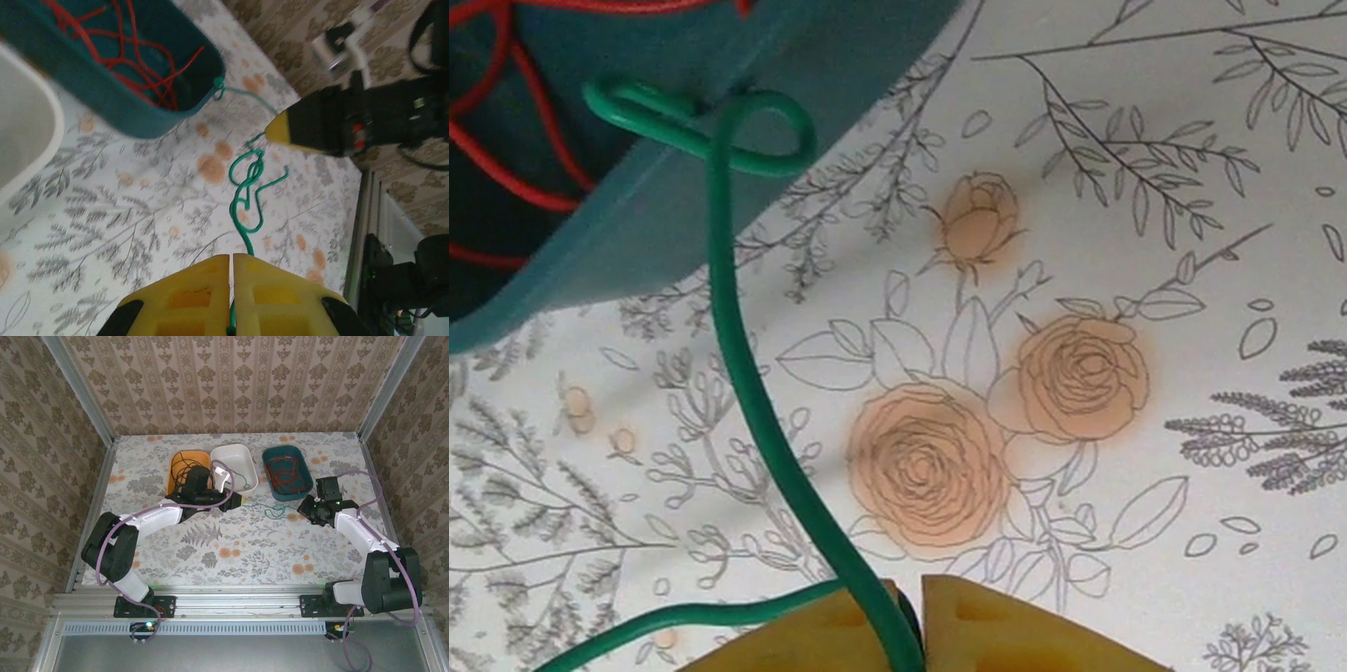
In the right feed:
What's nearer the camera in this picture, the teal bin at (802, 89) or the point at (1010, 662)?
I'd say the point at (1010, 662).
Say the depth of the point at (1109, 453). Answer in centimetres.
Depth: 15.2 centimetres.
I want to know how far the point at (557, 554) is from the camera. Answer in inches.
About 8.8 inches.
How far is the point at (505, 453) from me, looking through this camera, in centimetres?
Looks like 22.8 centimetres.
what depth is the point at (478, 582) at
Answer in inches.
It's 9.4 inches away.
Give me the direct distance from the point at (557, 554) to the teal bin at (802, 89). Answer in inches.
Close to 6.6 inches.
